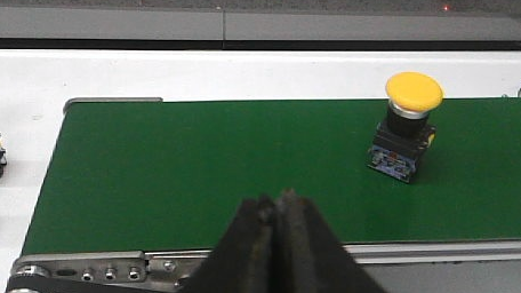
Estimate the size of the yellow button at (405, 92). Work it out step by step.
Actual span ≈ 3.9 cm
Opposite edges: (386, 92), (442, 92)
Apparent span = 442 - 386 = 56 px
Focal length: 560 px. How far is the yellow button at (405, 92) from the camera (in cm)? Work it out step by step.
Depth = focal length · actual span / apparent span = 560 · 3.9 / 56 = 39.0 cm
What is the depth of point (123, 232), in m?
0.369
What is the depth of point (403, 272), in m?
0.442
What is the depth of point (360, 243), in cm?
37.4
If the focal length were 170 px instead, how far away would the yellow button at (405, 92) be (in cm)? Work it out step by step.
Depth = focal length · actual span / apparent span = 170 · 3.9 / 56 = 11.8 cm
